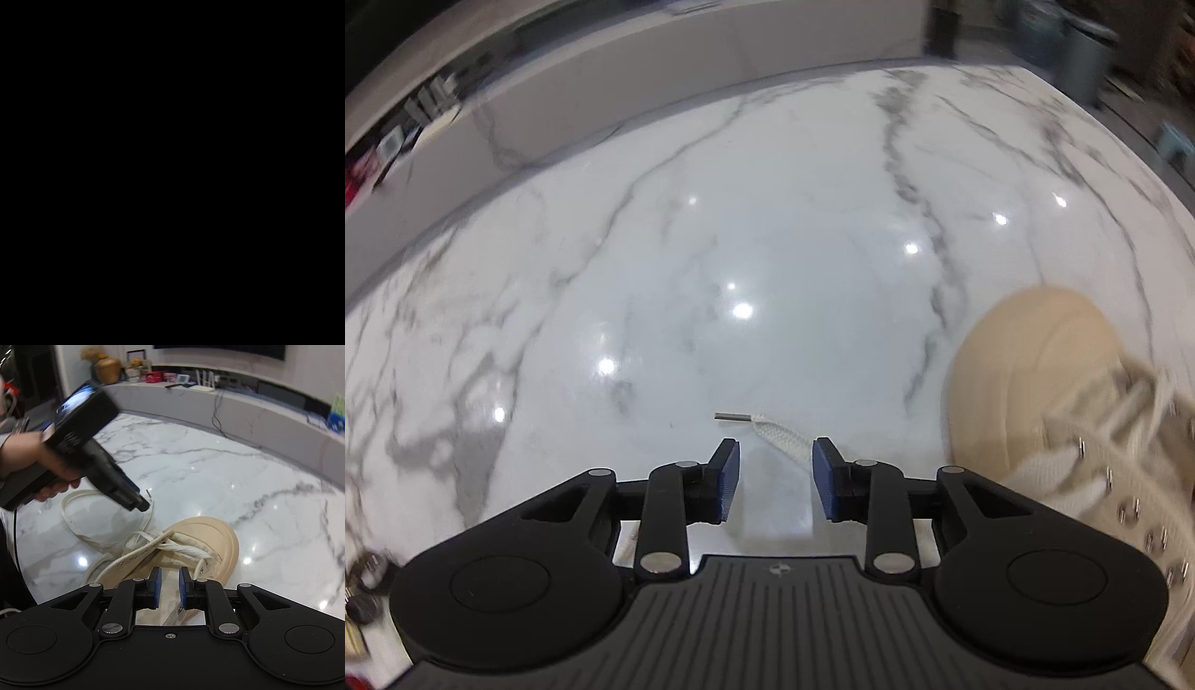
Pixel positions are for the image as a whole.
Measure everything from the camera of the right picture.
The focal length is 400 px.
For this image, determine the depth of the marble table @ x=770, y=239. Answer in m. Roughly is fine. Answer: Roughly 0.24 m.
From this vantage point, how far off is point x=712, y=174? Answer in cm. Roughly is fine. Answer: Around 28 cm.
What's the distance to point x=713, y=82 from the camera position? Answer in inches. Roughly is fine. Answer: It's about 42 in away.
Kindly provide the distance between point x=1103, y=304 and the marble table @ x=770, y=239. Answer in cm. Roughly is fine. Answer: About 24 cm, straight-line.
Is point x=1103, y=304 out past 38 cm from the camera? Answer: nope
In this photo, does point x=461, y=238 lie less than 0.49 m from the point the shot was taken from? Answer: yep
